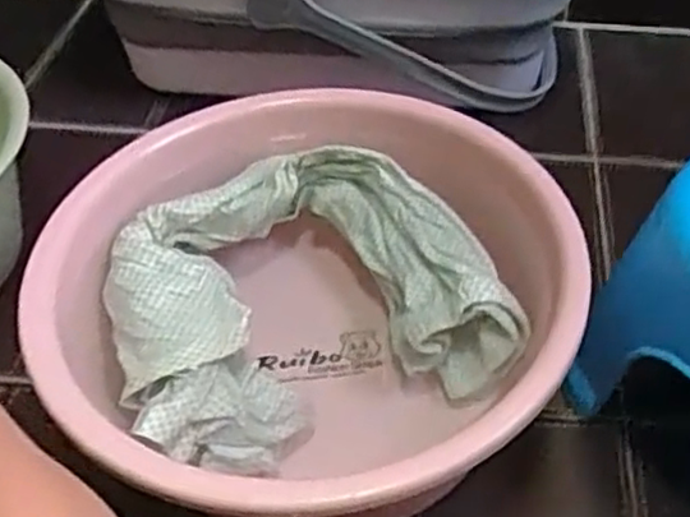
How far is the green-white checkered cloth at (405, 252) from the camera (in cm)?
56.8
